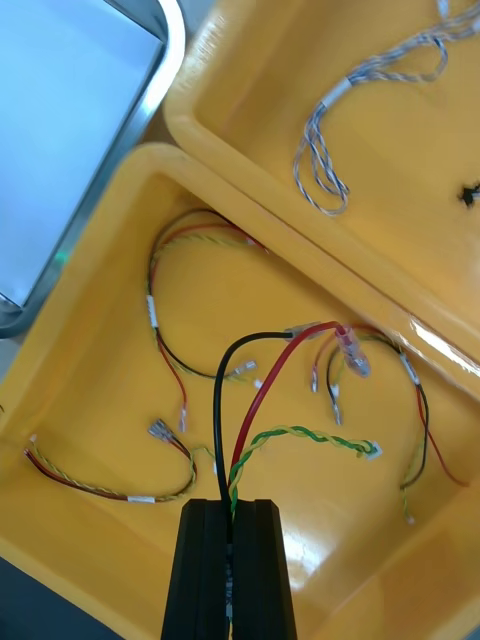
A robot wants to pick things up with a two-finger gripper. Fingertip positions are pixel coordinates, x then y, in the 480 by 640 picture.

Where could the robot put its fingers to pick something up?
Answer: [[237, 414], [264, 432]]

